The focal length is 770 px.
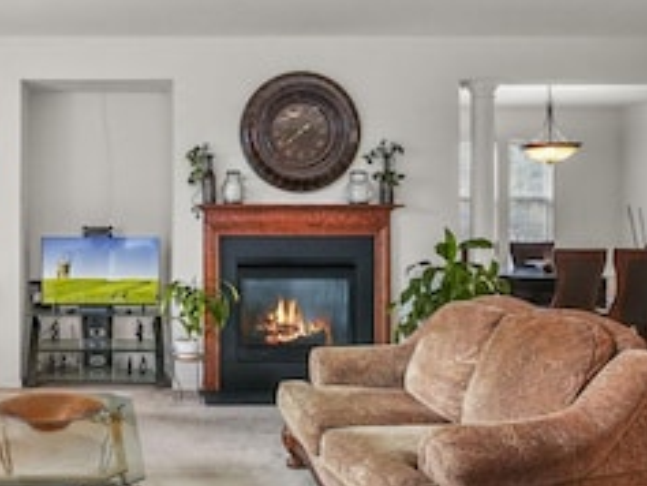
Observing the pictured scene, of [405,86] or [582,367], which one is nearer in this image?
[582,367]

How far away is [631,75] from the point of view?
640 cm

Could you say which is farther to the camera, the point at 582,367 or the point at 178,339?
the point at 178,339

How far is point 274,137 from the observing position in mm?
5712

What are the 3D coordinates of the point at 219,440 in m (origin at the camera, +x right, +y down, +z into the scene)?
(-0.61, 1.12, 4.44)

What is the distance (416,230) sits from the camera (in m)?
6.04

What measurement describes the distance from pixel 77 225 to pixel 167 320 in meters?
1.22

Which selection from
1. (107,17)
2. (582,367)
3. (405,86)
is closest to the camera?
(582,367)

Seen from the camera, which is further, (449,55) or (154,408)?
(449,55)

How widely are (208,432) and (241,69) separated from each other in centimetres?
262

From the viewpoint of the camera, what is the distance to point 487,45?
20.2ft

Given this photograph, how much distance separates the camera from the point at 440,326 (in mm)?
3953

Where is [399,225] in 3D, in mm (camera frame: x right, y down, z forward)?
(485, -137, 6020)

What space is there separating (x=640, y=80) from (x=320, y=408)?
4.13 m

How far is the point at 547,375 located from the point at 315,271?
2893mm

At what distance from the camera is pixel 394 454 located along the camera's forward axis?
9.52ft

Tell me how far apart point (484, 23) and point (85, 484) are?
4366 mm

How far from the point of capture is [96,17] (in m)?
4.86

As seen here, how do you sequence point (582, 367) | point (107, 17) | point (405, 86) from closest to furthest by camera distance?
point (582, 367)
point (107, 17)
point (405, 86)

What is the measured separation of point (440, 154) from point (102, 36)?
8.53 ft

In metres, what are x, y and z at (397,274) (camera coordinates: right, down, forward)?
(0.46, 0.22, 5.98)

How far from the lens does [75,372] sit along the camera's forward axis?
5.87m

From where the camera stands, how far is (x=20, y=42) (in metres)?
5.22
